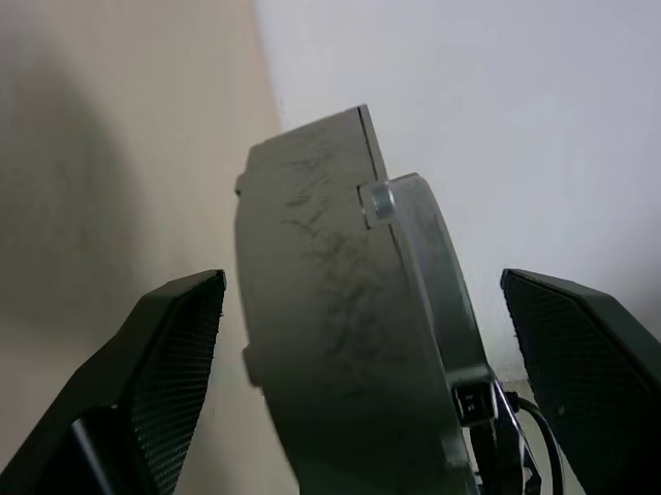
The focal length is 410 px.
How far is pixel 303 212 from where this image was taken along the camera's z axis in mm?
87

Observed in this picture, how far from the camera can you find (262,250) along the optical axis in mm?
85

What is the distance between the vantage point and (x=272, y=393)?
0.252 feet

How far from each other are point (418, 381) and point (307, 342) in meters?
0.021

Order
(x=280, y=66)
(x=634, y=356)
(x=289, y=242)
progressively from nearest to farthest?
(x=634, y=356) → (x=289, y=242) → (x=280, y=66)

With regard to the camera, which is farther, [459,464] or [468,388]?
[468,388]

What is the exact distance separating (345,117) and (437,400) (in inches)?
2.73

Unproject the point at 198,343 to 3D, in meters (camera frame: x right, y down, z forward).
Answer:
(-0.028, 0.020, 0.085)

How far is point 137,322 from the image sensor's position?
0.232 ft

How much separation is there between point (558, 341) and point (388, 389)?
0.036 m

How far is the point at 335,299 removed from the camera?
0.251ft

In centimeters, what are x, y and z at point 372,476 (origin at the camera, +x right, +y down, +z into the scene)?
(0.7, 4.1, 7.2)

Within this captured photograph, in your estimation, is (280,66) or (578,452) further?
(280,66)

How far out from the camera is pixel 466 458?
69mm

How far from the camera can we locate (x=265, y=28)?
56.9cm

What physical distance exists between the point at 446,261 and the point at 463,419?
3.6 centimetres

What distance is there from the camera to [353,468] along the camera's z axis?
72mm

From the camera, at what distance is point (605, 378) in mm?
65

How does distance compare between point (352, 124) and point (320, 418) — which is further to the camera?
point (352, 124)

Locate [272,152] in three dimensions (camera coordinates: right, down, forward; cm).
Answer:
(-1.5, -2.4, 10.5)

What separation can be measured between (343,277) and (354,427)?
0.027m

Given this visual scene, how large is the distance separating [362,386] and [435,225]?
1.83 inches

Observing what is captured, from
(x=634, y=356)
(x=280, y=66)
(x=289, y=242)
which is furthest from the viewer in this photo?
(x=280, y=66)
